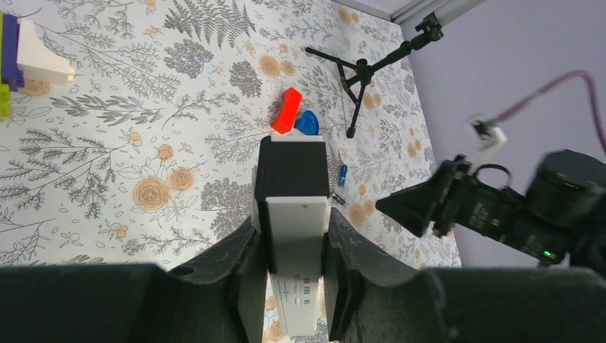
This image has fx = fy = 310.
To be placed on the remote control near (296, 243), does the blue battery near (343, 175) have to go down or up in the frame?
Down.
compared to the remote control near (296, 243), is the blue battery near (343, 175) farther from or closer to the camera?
Farther.
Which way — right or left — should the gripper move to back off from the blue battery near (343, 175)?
Left.
